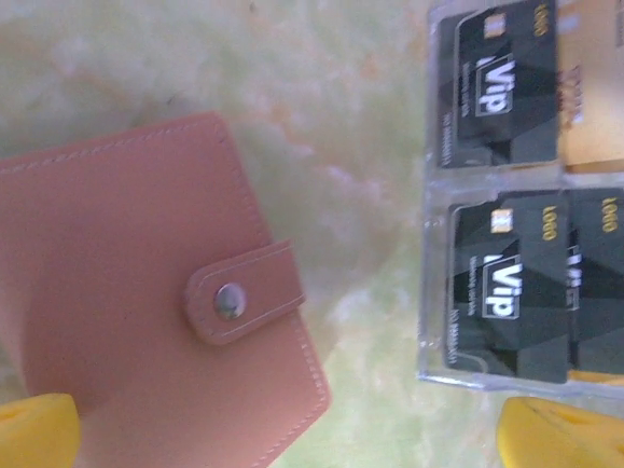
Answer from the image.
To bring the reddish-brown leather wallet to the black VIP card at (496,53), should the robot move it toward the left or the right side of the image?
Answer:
Right
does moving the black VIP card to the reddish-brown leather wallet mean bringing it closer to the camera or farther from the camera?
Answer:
Closer
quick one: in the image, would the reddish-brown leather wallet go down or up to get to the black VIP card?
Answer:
Up
